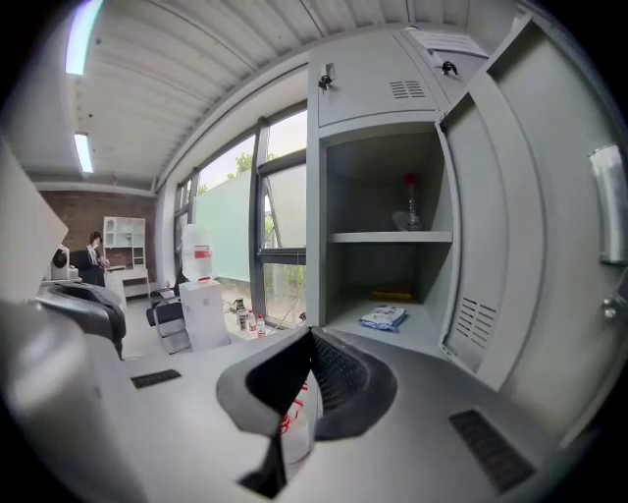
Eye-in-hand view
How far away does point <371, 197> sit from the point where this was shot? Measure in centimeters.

55.8 cm

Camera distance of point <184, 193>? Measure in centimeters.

224.6 cm

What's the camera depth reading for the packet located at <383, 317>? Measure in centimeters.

30.2 cm

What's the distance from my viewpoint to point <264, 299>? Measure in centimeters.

144.2 cm

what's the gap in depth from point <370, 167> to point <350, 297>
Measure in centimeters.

11.6 cm

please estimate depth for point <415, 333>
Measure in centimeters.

25.4 cm

